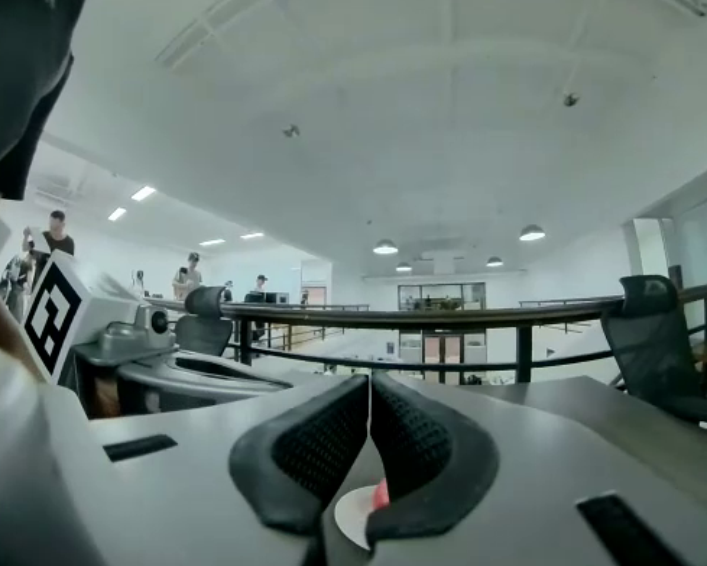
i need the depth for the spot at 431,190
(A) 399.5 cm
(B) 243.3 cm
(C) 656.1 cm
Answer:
A
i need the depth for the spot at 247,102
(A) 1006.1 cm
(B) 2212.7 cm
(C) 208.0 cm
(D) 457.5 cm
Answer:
C
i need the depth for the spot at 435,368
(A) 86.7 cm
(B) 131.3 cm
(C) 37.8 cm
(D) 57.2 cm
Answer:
A
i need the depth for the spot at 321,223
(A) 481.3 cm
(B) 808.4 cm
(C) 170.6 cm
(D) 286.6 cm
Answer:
A
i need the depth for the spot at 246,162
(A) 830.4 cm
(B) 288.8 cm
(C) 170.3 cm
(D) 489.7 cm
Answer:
B
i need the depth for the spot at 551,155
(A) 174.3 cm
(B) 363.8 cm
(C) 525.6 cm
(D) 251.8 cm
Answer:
D
